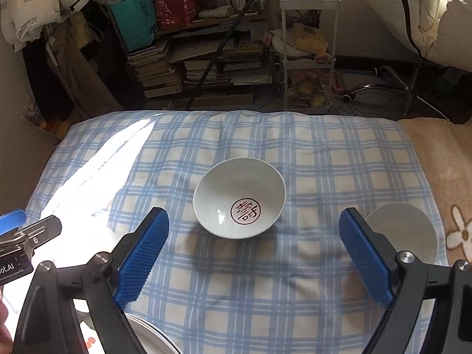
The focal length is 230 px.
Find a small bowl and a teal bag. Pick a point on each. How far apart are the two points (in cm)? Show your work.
Small bowl: pixel (239, 198), depth ≈ 31.6 cm
Teal bag: pixel (134, 15), depth ≈ 71.6 cm
Offset across the image ≈ 75.5 cm
Depth offset = 71.6 − 31.6 = 40.0 cm
Distance = √(offset across the image² + depth offset²) = √(75.5² + 40.0²) = 85.4 cm
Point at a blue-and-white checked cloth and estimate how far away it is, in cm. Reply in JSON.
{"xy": [278, 305], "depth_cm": 22.4}
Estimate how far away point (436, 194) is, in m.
0.27
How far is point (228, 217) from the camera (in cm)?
29.8
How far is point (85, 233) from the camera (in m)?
0.29
